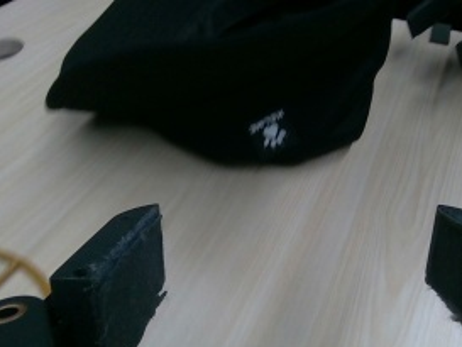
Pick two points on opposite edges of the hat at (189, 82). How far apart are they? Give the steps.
Real size ≈ 24.7 cm
Edge pixels: (55, 82), (373, 82)
Size in the image = 373 - 55 = 318 px
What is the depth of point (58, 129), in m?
0.312
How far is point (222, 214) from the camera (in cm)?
25.8
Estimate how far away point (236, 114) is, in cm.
28.2
